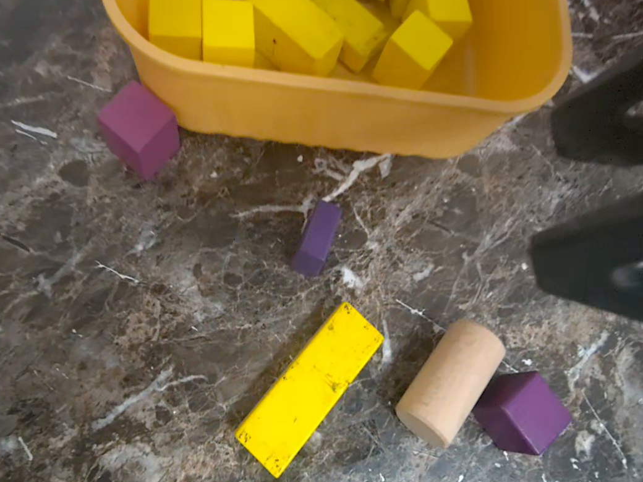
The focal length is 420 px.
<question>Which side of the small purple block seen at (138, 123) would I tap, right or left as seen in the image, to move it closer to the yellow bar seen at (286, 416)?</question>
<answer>Left</answer>
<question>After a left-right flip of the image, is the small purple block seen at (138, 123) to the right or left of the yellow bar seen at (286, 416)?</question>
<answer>Right</answer>
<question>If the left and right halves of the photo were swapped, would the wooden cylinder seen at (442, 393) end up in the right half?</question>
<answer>No</answer>
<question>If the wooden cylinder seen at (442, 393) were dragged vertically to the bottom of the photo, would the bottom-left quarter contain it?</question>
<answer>No</answer>
